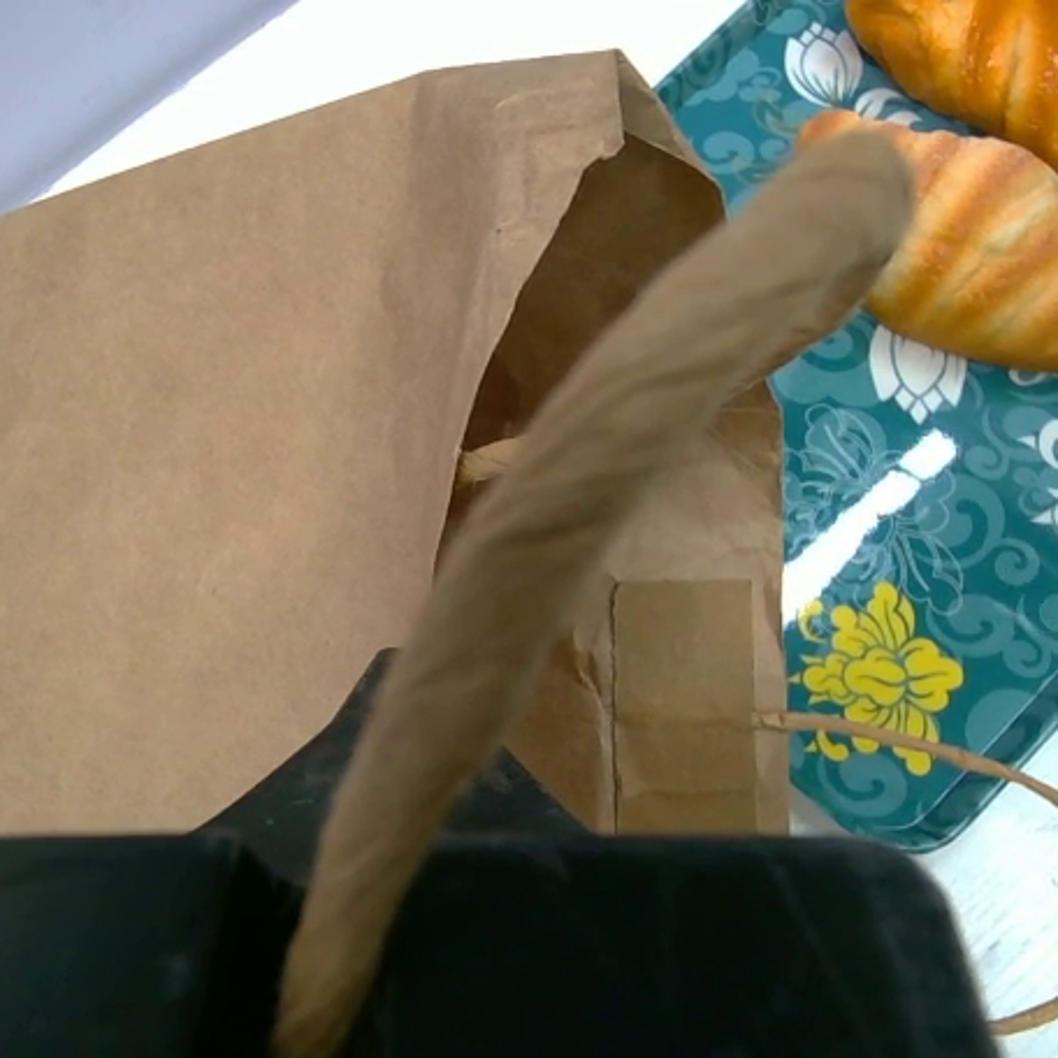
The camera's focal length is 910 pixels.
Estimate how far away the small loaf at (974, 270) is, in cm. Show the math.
Real span ≈ 7.0 cm
Edge pixels: (959, 354), (999, 142)
Apparent span = sqrt((999 - 959)^2 + (354 - 142)^2) = 216 px
Distance = focal length * real span / apparent span = 910 * 7.0 / 216 = 29.5 cm
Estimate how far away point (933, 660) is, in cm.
30.4
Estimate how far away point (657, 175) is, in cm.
16.4
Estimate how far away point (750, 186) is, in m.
0.364
